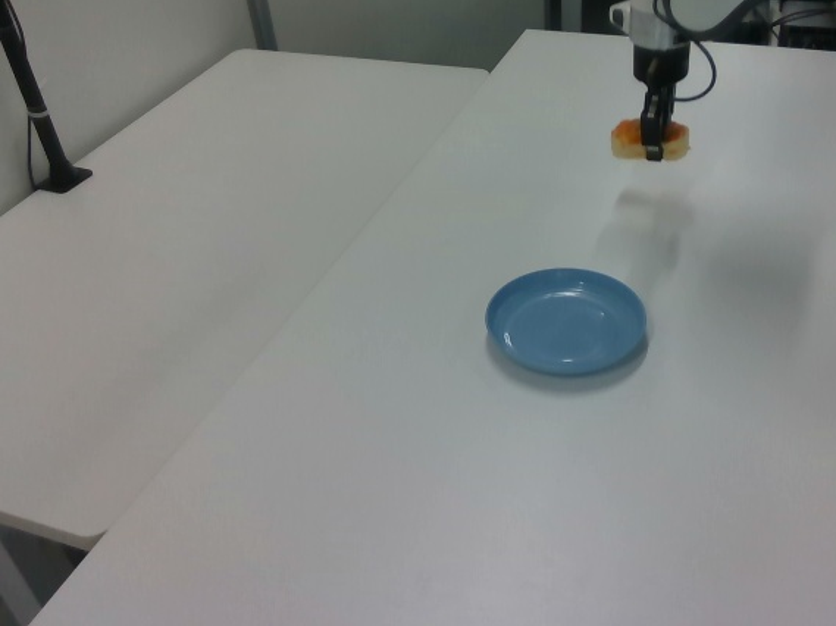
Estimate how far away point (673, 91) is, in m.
1.256
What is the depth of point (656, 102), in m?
1.223
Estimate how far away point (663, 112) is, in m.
1.245
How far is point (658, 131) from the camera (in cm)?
122.8
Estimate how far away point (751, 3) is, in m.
0.999
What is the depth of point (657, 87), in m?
1.211
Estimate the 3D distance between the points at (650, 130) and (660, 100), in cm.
4.1
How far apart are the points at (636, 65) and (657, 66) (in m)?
0.033
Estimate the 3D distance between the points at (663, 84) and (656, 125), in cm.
5.5
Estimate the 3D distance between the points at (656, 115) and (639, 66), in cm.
6.9
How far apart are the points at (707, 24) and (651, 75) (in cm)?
18.3
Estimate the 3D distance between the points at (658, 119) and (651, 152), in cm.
8.1
